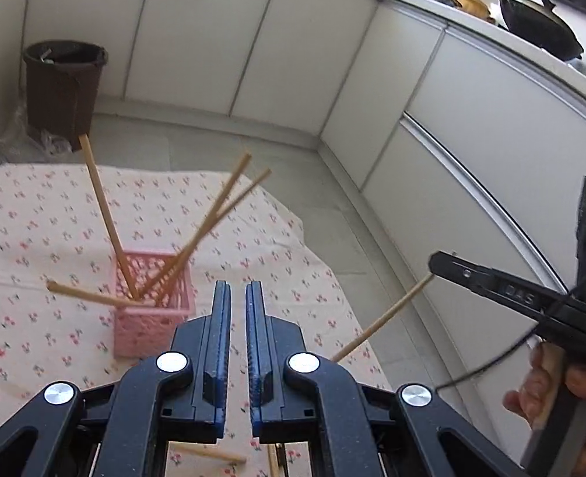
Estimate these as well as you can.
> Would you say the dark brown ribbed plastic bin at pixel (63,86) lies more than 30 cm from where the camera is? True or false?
true
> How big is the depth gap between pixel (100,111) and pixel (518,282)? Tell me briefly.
Roughly 92.2 cm farther from the camera.
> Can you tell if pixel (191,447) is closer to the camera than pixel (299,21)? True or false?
true
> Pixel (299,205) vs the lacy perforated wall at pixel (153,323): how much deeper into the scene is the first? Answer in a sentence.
I'd say 89.9 cm.
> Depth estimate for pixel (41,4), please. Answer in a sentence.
Pixel (41,4) sits about 74.5 cm away.
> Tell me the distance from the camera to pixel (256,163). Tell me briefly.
Somewhere near 130.3 cm.
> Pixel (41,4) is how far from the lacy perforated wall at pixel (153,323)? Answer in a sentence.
I get 112.9 cm.
